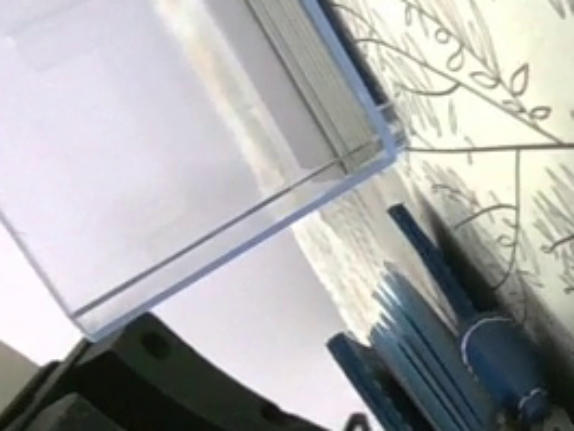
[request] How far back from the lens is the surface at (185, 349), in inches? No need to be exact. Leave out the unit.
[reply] 9
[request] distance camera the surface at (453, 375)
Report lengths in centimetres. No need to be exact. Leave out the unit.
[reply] 18
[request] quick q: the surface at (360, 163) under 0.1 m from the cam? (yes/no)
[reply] no
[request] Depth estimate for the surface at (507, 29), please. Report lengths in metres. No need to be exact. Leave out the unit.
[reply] 0.10
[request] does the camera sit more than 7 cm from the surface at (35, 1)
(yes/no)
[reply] yes
